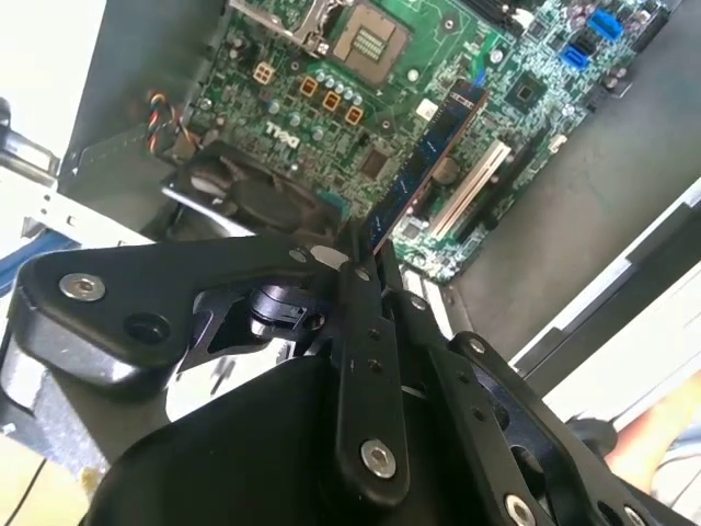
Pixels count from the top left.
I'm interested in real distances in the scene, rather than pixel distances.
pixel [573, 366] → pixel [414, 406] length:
7 in
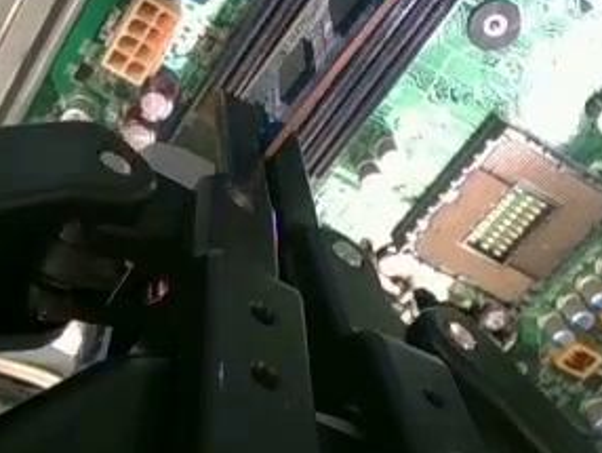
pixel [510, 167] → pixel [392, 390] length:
5 in
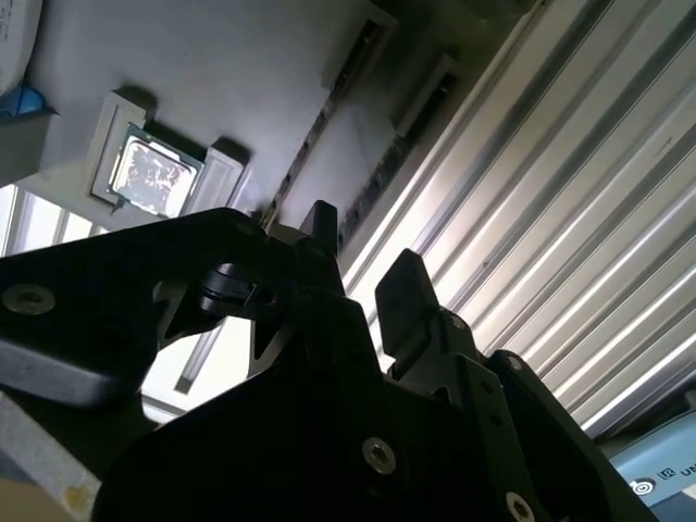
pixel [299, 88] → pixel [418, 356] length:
5 in
